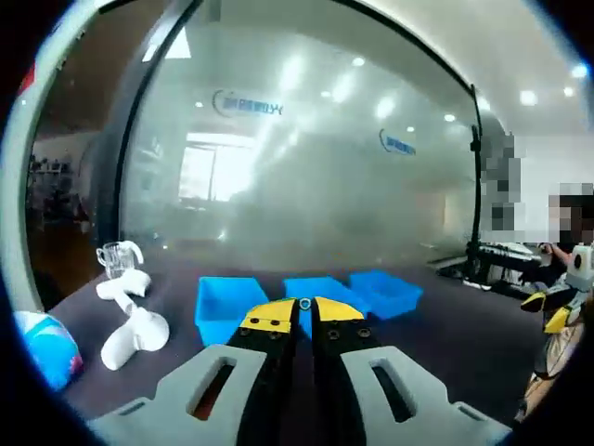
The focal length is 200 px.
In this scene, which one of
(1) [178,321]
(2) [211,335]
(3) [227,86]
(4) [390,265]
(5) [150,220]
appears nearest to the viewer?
(2) [211,335]

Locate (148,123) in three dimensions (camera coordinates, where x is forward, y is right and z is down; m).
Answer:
(0.442, -0.500, -0.295)

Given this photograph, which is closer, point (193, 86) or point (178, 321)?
point (178, 321)

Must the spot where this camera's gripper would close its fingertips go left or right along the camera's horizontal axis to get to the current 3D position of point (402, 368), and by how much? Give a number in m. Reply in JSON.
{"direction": "right", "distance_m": 0.037}

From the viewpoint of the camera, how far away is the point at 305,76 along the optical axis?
603mm

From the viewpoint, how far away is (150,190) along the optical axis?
1.548 ft

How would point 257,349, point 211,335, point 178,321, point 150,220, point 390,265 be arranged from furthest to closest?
point 390,265 > point 150,220 > point 178,321 > point 211,335 > point 257,349

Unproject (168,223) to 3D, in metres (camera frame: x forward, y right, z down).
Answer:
(0.501, -0.411, 0.029)

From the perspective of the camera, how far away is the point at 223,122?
1.741 feet

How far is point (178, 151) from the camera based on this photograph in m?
0.493

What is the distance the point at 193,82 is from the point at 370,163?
2.366ft

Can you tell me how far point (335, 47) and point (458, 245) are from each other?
4.562ft

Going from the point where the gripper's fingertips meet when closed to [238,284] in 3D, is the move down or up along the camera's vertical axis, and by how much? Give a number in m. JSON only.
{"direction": "down", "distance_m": 0.093}

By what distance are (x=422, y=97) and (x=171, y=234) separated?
4.466 ft

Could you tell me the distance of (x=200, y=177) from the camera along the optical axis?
52.7 cm

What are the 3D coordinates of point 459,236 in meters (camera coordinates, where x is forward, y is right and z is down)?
(1.033, 1.086, 0.155)

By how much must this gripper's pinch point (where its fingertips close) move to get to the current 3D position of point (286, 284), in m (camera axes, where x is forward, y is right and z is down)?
(0.278, -0.032, 0.101)

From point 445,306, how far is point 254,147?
27.92 inches

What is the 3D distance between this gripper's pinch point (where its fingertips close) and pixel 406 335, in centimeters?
29.4

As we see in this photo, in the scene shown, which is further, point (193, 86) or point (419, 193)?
point (419, 193)

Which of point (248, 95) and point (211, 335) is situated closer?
point (211, 335)

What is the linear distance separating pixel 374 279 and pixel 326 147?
0.452 metres

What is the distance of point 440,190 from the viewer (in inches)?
35.43

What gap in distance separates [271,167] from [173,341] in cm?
52.6

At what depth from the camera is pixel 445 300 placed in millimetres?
393

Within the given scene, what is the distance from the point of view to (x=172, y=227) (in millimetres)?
506

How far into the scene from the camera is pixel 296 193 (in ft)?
2.061
